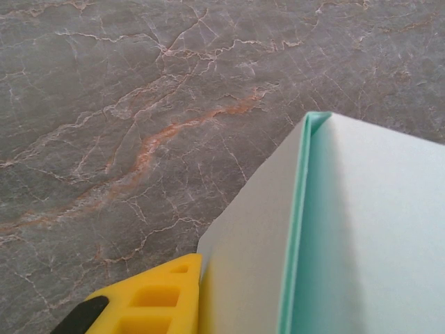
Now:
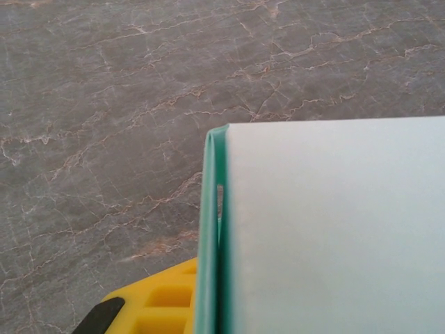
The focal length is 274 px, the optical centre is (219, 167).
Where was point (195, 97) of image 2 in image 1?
[76, 10]
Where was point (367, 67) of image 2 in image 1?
[319, 11]
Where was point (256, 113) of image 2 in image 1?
[168, 48]
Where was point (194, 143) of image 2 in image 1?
[65, 80]
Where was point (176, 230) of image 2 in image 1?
[17, 212]
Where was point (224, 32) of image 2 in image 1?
out of view
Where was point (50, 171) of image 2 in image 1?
out of view
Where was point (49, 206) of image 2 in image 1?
out of view
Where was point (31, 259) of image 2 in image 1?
out of view
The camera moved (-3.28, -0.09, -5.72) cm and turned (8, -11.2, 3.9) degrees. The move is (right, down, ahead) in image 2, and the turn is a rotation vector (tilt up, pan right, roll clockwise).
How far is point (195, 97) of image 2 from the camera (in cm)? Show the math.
Match in image 1: (76, 10)
Lens distortion: small
Corrected for the turn = (76, 10) rotated by (-8, 11.2, -3.9) degrees = (137, 74)
Parallax in x = 137 - 195 = -58 px
Pixels from centre = 137 - 219 = -82 px
Depth = (focal length * move right - pixels from centre * move ahead) / parallax = (274 * (-3.28) - (-82) * (-5.72)) / (-58) = (-898.72 - 469.04) / (-58) = -1367.76 / (-58) = 23.6 cm
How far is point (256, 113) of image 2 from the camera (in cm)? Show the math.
Match in image 1: (168, 48)
Lens distortion: small
Corrected for the turn = (168, 48) rotated by (-8, 11.2, -3.9) degrees = (217, 95)
Parallax in x = 217 - 256 = -39 px
Pixels from centre = 217 - 219 = -2 px
Depth = (focal length * move right - pixels from centre * move ahead) / parallax = (274 * (-3.28) - (-2) * (-5.72)) / (-39) = (-898.72 - 11.44) / (-39) = -910.16 / (-39) = 23.3 cm
